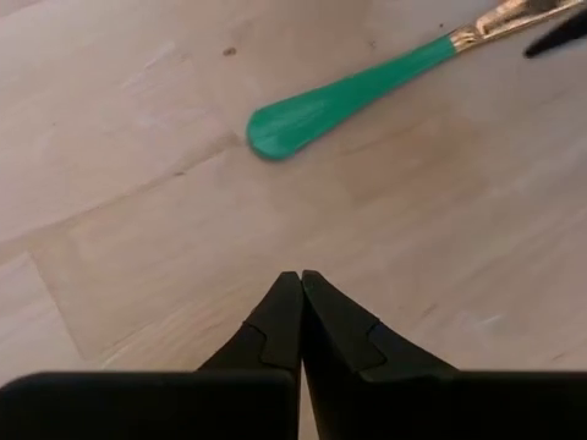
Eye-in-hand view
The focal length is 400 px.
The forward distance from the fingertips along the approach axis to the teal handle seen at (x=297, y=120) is 2.5 in.
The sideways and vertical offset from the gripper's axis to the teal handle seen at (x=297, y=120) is 0.2 in right and 1.6 in up.
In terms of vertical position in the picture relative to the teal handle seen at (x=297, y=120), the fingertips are further down.
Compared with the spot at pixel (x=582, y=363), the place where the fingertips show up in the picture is higher.
